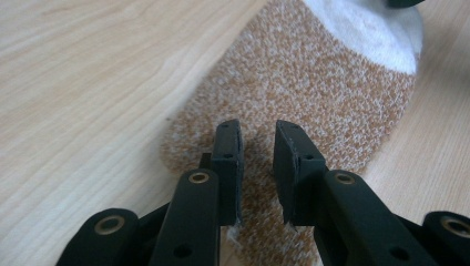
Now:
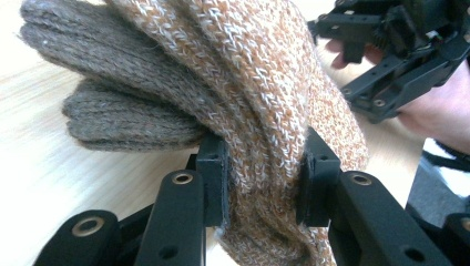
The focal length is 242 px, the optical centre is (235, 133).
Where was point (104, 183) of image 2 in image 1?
[119, 159]
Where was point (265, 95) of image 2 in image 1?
moved
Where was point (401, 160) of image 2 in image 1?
out of view
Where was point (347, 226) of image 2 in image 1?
on the gripper
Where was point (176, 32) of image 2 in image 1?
out of view
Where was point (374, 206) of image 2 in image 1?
on the gripper
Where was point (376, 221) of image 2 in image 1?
on the gripper
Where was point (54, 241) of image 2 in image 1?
on the gripper
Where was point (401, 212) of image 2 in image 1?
on the gripper
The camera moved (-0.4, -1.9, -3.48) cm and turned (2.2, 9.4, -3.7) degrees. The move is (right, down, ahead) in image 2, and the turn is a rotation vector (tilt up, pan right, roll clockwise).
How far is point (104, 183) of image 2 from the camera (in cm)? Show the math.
Match in image 1: (119, 159)
Lens distortion: small
Without the rotation = (119, 159) rotated by (-2.2, -9.4, 3.7) degrees = (63, 162)
Shift in x = 63 - 104 = -41 px
Pixels from centre = 63 - 235 = -172 px
Depth = (focal length · move right - pixels from centre · move ahead) / shift = (242 · (-0.4) - (-172) · (-3.48)) / (-41) = (-96.8 - 598.56) / (-41) = -695.36 / (-41) = 17.0 cm
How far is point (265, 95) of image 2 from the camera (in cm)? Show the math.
Match in image 1: it moved, so can't triangulate
Estimated depth ≈ 7.4 cm
